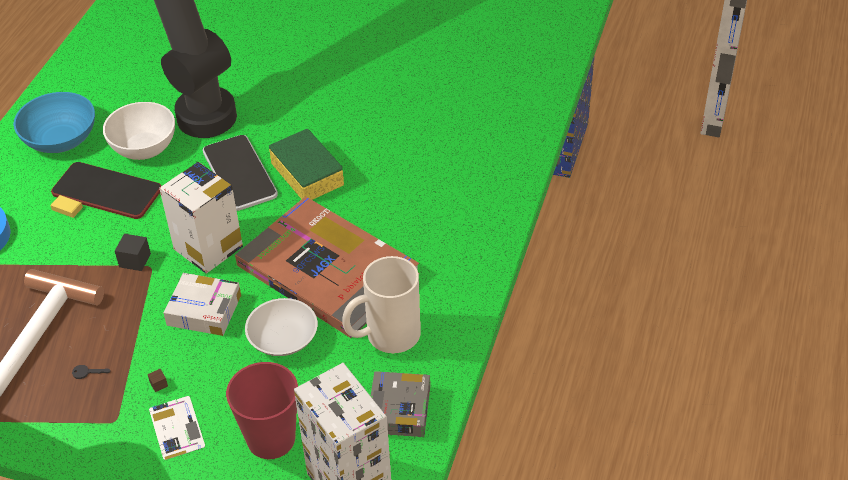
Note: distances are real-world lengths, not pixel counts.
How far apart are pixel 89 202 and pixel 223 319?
0.333 m

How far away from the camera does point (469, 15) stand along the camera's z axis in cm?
224.0

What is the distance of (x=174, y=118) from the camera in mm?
2073

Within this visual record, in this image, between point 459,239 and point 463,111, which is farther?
point 463,111

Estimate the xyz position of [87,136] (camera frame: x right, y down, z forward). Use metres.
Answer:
(-0.522, -0.161, 2.019)

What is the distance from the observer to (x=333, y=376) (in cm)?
149.4

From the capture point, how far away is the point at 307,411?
58.09 inches

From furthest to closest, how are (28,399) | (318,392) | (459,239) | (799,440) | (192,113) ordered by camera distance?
(799,440) → (192,113) → (459,239) → (28,399) → (318,392)

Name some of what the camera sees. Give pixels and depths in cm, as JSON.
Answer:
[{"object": "bowl", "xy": [55, 122], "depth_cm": 206.4}]

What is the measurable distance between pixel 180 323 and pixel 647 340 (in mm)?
1448

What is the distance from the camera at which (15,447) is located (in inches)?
64.94

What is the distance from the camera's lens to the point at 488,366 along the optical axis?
114.30 inches

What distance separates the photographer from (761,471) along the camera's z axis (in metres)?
2.702

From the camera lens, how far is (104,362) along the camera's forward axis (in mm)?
1740

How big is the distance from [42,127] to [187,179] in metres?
0.391

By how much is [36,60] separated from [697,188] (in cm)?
186.8

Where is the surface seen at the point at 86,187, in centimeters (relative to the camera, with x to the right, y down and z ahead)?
(-50.8, -7.9, 195.8)

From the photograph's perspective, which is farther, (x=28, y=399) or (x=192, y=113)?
(x=192, y=113)
